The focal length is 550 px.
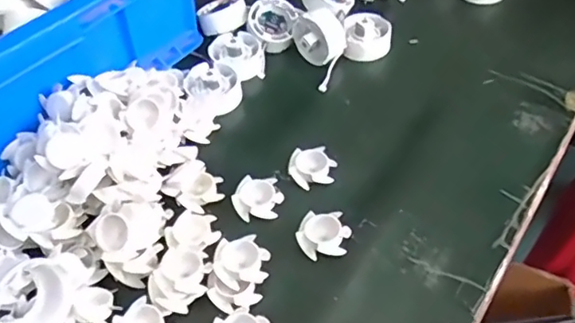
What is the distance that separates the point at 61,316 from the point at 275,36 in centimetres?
34.7

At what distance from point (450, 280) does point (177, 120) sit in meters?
0.267

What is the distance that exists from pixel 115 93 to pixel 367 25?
0.869 ft

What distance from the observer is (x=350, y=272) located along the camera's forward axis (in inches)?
16.21

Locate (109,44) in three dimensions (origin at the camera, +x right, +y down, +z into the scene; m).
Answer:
(-0.169, -0.111, 0.519)

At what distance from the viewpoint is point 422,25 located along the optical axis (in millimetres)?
619

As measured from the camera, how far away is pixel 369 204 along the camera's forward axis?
449 millimetres

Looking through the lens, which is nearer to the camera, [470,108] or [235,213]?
[235,213]

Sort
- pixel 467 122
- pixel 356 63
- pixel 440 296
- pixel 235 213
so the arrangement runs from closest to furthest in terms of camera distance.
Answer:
1. pixel 440 296
2. pixel 235 213
3. pixel 467 122
4. pixel 356 63

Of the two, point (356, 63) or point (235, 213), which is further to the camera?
point (356, 63)

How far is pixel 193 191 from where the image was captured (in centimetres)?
46.1

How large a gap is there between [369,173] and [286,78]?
6.25 inches

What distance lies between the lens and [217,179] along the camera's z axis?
0.464 m

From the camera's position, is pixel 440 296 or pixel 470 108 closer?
pixel 440 296

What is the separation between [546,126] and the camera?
1.629ft

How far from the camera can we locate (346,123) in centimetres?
51.8

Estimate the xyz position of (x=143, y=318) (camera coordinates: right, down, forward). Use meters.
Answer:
(-0.102, 0.112, 0.389)

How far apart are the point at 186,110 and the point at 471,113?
0.889 feet

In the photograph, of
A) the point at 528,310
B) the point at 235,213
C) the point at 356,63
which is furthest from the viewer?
the point at 528,310

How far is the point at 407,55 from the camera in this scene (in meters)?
0.584

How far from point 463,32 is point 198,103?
320 millimetres

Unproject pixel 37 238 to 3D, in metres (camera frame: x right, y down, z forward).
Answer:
(-0.186, 0.057, 0.409)

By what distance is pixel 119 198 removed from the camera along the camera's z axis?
417mm
